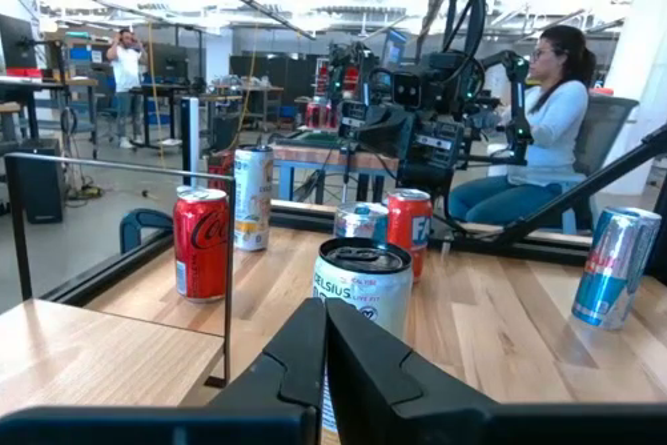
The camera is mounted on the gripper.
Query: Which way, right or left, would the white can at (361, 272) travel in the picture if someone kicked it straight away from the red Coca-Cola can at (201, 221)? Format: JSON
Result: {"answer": "right"}
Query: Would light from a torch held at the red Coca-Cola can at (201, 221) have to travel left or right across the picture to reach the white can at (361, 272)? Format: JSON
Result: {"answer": "right"}
